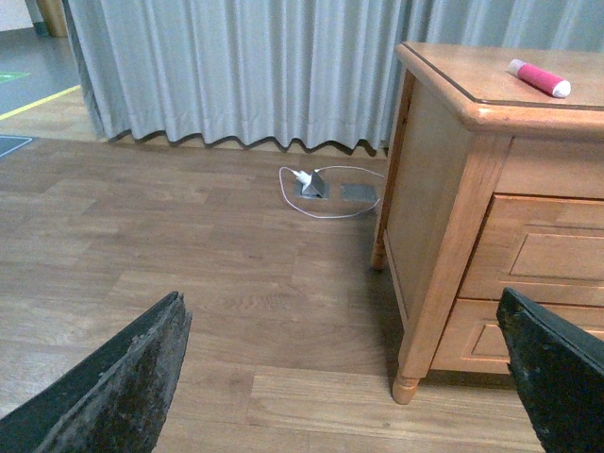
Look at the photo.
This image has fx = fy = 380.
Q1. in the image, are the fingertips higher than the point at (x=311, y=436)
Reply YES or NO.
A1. YES

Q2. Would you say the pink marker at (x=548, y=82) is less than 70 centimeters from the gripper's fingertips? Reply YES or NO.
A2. YES

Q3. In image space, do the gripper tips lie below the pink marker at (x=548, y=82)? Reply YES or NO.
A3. YES

